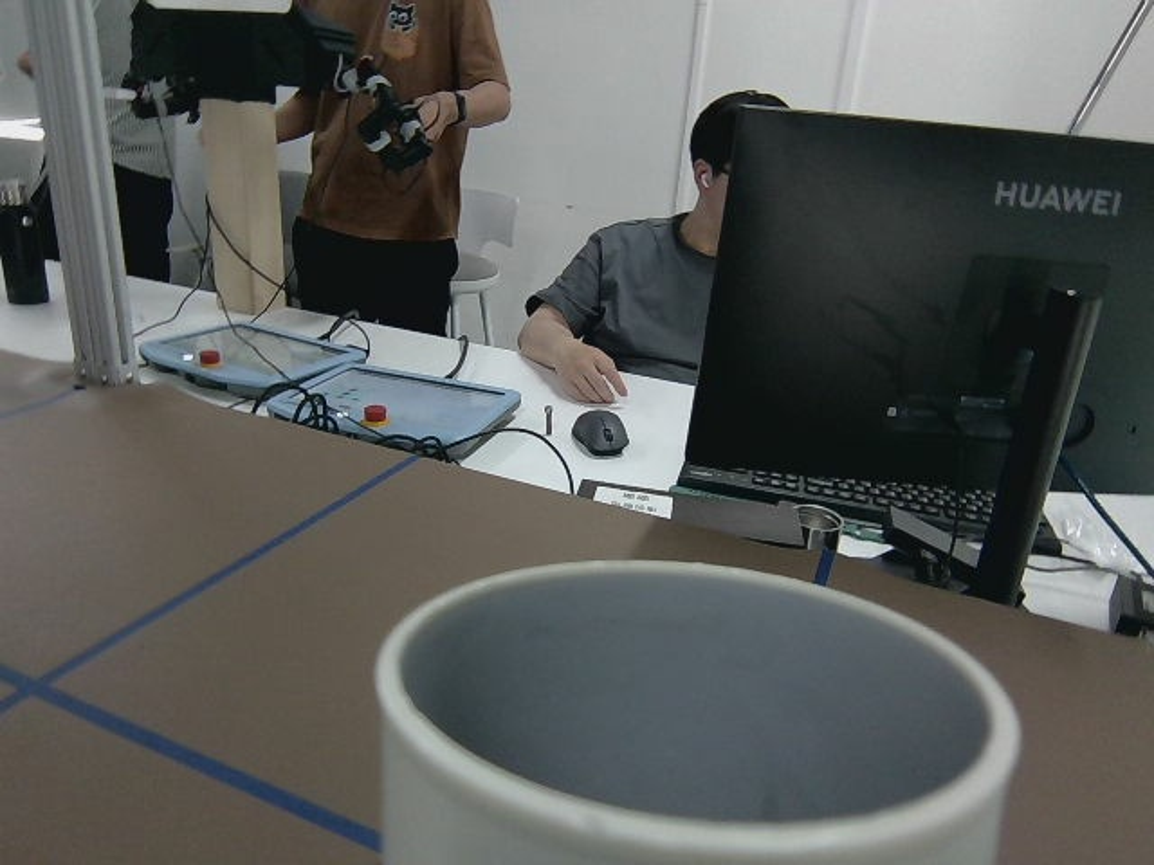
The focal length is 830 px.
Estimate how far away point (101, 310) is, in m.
0.896
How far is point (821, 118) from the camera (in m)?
0.654
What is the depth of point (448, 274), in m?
2.052
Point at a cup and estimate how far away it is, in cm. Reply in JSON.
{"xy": [610, 712], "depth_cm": 15.2}
